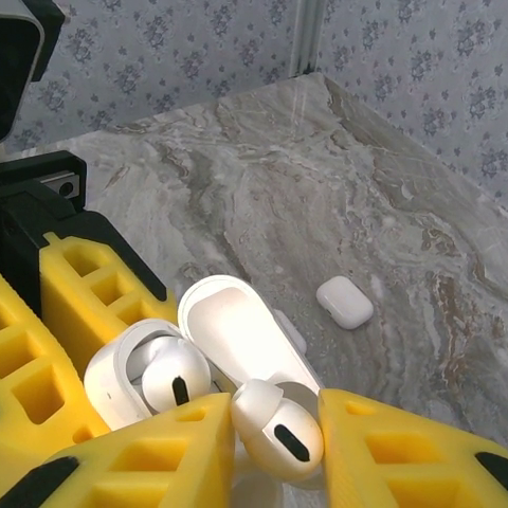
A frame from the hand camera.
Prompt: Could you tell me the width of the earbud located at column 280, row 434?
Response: about 0.015 m

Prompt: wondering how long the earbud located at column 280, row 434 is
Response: about 0.023 m

